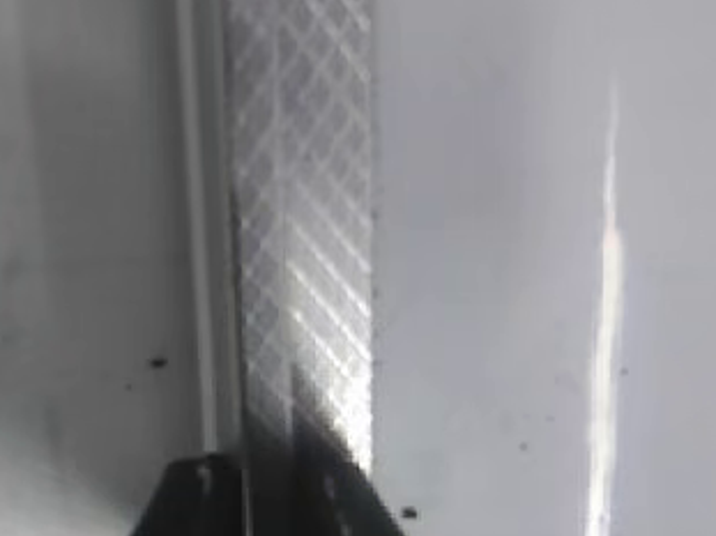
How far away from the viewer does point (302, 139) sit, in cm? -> 10.4
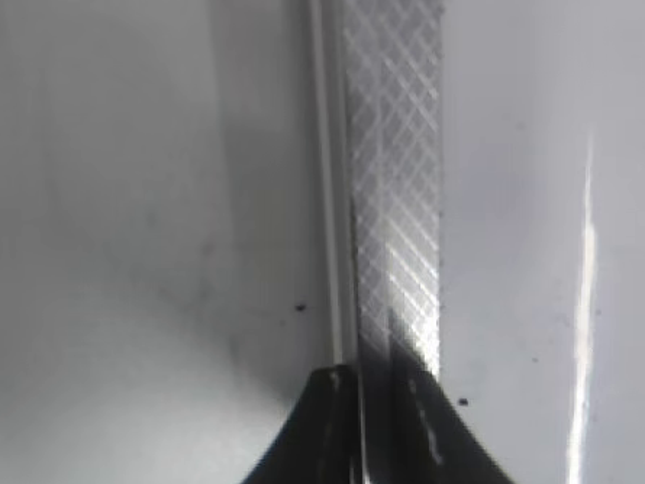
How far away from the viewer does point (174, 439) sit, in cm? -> 11.6
